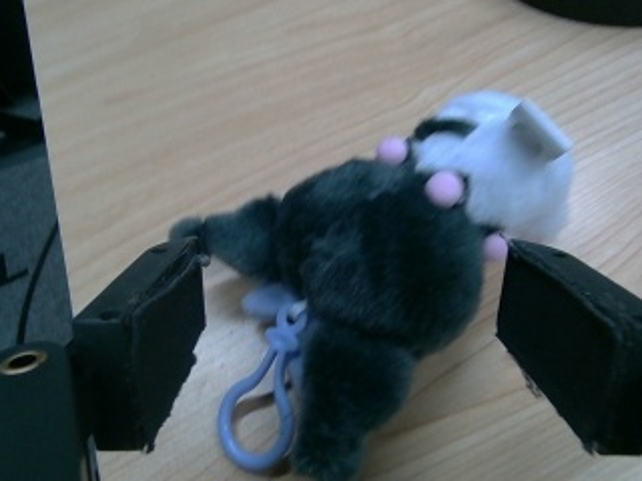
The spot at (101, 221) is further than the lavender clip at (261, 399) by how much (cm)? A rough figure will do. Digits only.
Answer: 5
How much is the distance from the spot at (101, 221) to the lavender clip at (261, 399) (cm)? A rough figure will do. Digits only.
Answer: 11
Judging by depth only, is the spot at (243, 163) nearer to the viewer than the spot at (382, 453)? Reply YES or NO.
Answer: NO
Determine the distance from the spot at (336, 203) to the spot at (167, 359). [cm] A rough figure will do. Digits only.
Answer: 7
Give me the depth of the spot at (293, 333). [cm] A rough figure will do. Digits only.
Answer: 14
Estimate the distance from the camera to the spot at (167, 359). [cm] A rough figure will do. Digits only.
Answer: 8
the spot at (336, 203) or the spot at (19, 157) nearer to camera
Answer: spot at (336, 203)
